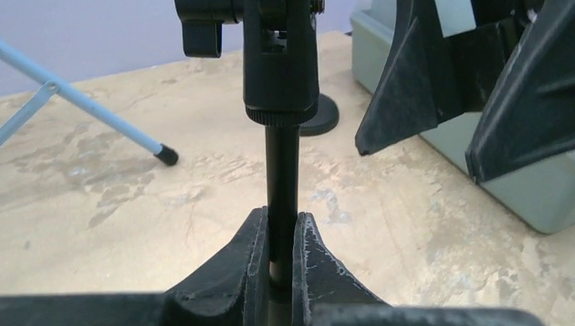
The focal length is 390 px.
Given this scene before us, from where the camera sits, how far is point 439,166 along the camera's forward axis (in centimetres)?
49.2

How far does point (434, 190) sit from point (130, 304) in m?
0.462

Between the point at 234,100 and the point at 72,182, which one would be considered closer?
the point at 72,182

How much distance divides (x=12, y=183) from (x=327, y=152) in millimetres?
365

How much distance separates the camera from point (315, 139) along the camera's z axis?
1.743ft

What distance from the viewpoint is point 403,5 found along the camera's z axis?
234 mm

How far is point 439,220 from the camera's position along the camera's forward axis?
41.9 centimetres

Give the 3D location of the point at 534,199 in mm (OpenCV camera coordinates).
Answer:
(252, 37, 389)

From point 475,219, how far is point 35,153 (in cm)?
52.3

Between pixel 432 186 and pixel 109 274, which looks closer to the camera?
pixel 109 274

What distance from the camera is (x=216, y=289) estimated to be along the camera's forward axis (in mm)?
78

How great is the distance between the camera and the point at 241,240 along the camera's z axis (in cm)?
11.1

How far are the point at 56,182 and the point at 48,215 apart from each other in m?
0.054

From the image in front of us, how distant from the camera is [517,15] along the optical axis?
0.653 ft

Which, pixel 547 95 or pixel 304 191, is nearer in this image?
pixel 547 95

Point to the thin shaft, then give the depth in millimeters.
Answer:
(283,170), 120 millimeters

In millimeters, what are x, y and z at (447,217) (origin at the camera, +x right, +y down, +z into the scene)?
(175, 60, 423)

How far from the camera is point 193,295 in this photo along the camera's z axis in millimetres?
73
